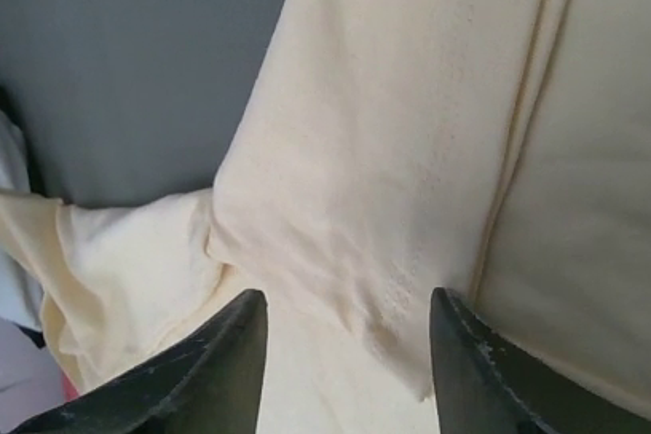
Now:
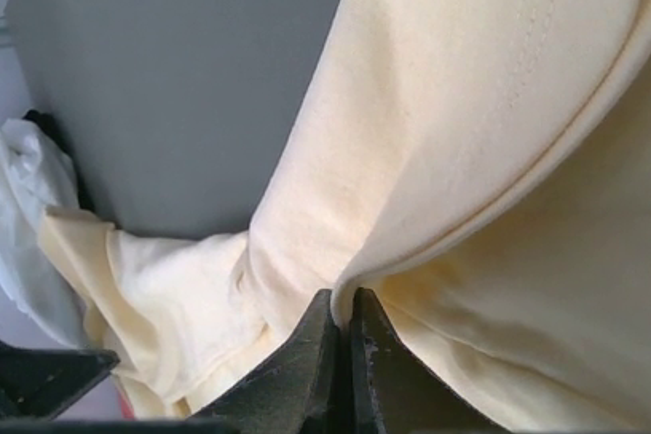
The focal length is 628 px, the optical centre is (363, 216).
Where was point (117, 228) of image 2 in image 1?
[67, 204]
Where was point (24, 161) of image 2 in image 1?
out of view
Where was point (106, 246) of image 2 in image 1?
[55, 222]
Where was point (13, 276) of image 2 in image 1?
out of view
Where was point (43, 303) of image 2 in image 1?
out of view
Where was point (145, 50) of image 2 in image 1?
[102, 20]
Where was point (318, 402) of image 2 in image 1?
on the gripper
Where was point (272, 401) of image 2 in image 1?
on the gripper
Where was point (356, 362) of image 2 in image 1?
on the gripper
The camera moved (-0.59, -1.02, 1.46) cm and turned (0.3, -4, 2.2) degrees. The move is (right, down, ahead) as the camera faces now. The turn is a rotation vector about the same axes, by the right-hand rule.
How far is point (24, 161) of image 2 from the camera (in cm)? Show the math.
Same point in image 1: out of view, so can't triangulate
Estimated depth ≈ 53.7 cm
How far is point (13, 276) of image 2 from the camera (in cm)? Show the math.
Same point in image 1: out of view, so can't triangulate
Estimated depth ≈ 56.8 cm
